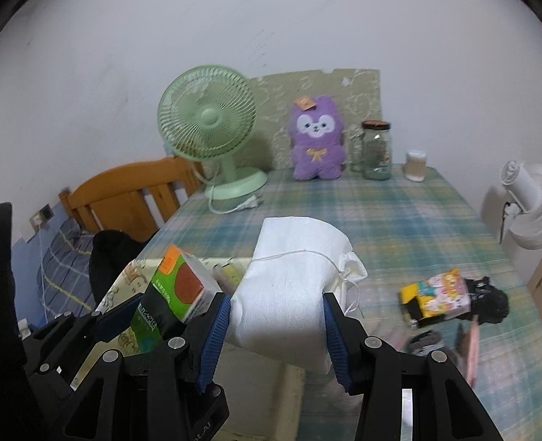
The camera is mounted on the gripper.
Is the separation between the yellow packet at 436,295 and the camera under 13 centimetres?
no
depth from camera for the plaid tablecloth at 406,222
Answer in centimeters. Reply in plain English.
36.1 centimetres from the camera.
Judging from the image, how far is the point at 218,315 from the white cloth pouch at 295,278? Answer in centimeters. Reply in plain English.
Looks like 4.5 centimetres.
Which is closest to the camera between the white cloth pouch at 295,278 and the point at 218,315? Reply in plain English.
The point at 218,315 sits closer.
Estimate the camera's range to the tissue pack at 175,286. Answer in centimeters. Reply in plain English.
I'd estimate 12.7 centimetres.
